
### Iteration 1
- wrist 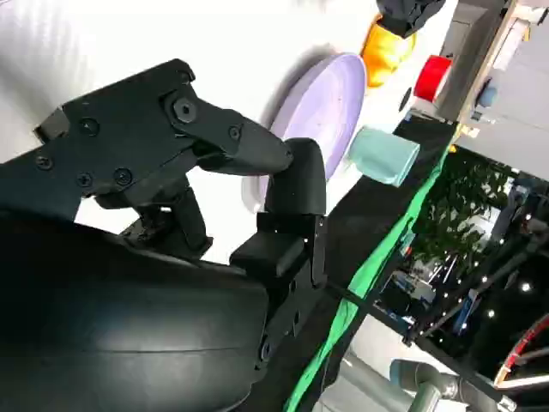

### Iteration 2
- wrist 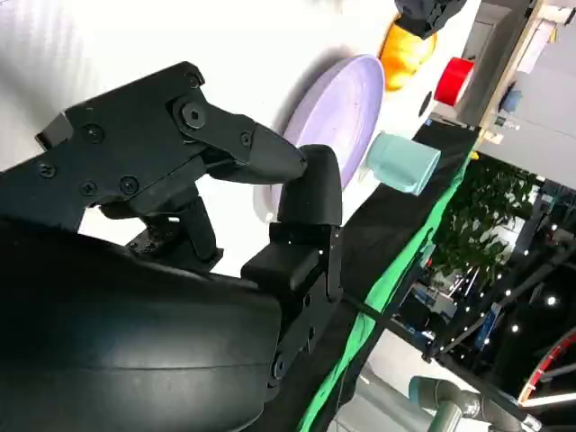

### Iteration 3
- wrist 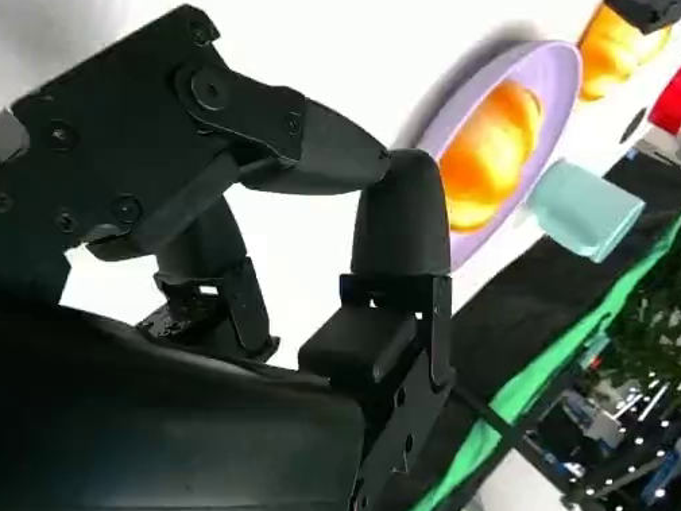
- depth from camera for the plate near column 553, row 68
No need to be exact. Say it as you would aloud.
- thirty-six centimetres
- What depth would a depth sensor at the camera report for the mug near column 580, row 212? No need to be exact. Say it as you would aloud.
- fifty-two centimetres
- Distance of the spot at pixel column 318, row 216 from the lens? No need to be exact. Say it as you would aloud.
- twenty-nine centimetres
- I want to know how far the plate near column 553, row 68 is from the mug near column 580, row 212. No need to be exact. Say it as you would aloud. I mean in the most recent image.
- twenty centimetres
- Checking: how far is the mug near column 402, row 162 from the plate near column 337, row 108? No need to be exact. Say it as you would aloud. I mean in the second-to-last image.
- twenty centimetres
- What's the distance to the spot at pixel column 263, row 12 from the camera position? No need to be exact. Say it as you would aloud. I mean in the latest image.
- nineteen centimetres
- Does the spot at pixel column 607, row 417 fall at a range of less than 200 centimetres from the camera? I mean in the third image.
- no
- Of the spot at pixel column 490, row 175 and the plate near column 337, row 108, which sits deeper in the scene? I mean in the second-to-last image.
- the spot at pixel column 490, row 175
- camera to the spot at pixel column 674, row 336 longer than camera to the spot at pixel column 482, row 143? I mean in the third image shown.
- yes
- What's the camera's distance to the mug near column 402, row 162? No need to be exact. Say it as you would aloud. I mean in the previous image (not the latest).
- fifty-three centimetres
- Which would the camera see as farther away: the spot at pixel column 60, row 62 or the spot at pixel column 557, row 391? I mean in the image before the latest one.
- the spot at pixel column 557, row 391
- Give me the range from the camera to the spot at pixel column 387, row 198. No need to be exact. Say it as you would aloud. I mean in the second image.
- one hundred four centimetres
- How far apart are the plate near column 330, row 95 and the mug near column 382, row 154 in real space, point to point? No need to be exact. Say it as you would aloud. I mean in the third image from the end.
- nineteen centimetres
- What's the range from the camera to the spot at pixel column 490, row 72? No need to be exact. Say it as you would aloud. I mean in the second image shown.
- two hundred ten centimetres
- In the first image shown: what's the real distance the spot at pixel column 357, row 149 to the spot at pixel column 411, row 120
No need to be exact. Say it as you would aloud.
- sixty-nine centimetres
